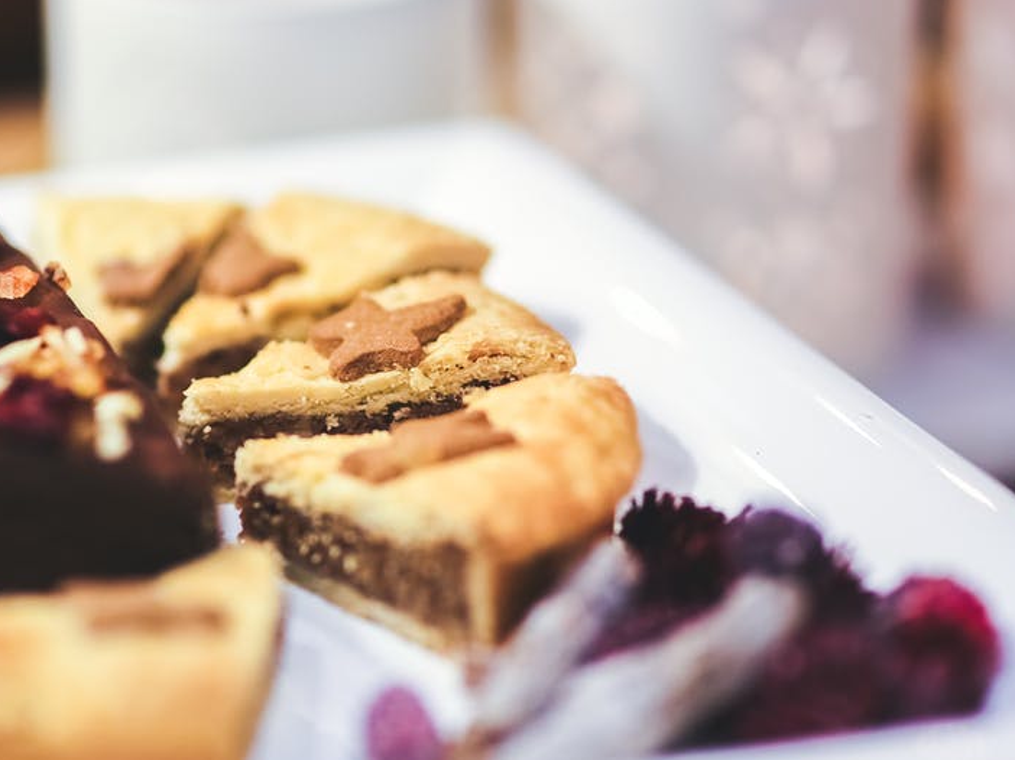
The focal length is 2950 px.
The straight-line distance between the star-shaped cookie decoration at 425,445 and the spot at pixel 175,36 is fifteen centimetres.
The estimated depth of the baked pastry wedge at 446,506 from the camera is forty-seven centimetres.
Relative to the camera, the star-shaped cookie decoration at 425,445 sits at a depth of forty-nine centimetres.
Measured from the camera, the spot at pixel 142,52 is sixty-one centimetres away.
